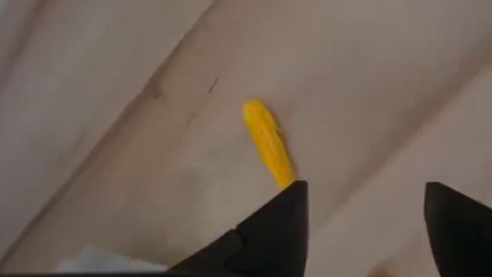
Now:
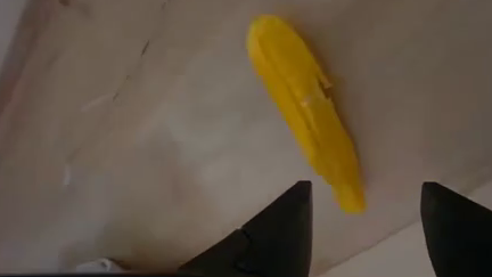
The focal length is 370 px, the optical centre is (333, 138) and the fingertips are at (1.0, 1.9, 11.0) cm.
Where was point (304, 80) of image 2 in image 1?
[269, 128]
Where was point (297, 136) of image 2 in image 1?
[266, 160]
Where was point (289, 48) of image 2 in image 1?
[263, 114]
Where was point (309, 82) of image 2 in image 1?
[271, 129]
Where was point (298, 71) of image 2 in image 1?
[266, 124]
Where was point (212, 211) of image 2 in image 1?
[208, 219]
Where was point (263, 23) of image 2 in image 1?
[251, 103]
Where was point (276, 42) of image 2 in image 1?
[257, 112]
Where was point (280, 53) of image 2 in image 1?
[259, 116]
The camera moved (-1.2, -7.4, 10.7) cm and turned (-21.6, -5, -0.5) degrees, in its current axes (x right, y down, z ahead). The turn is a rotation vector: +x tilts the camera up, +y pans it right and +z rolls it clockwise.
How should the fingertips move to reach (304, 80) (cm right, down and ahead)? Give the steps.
Match in image 1: (269, 128)
Lens distortion: small
Without the rotation = (269, 128) rotated by (21.6, 5, 0.5) degrees = (299, -20)
Shift in y = -20 − 80 = -100 px
Pixels from centre = -20 − 138 = -158 px
Depth = (focal length × move down − pixels from centre × move ahead) ÷ shift = (370 × (-7.4) − (-158) × 10.7) ÷ (-100) = (-2738 − (-1690.6)) ÷ (-100) = -1047.4 ÷ (-100) = 10.5 cm
Right of the camera = (x − centre x) × depth ÷ focal length = (304 − 333) × 10.5 ÷ 370 = -0.8 cm
Down from the camera = (y − centre y) × depth ÷ focal length = (80 − 138) × 10.5 ÷ 370 = -1.6 cm
Offset = (right, down, depth) − fingertips = (-0.8, -1.6, 10.5) − (1.0, 1.9, 11.0) = (-1.8, -3.5, -0.5) cm
Between the fingers? no
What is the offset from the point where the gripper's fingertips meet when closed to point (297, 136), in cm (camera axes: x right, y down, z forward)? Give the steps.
Match in image 1: (266, 160)
Lens distortion: small
Without the rotation = (266, 160) rotated by (21.6, 5, 0.5) degrees = (297, 16)
Shift in y = 16 − 136 = -120 px
Pixels from centre = 16 − 138 = -122 px
Depth = (focal length × move down − pixels from centre × move ahead) ÷ shift = (370 × (-7.4) − (-122) × 10.7) ÷ (-120) = (-2738 − (-1305.4)) ÷ (-120) = -1432.6 ÷ (-120) = 11.9 cm
Right of the camera = (x − centre x) × depth ÷ focal length = (297 − 333) × 11.9 ÷ 370 = -1.2 cm
Down from the camera = (y − centre y) × depth ÷ focal length = (136 − 138) × 11.9 ÷ 370 = -0.1 cm
Offset = (right, down, depth) − fingertips = (-1.2, -0.1, 11.9) − (1.0, 1.9, 11.0) = (-2.2, -2.0, 0.9) cm
Between the fingers? no
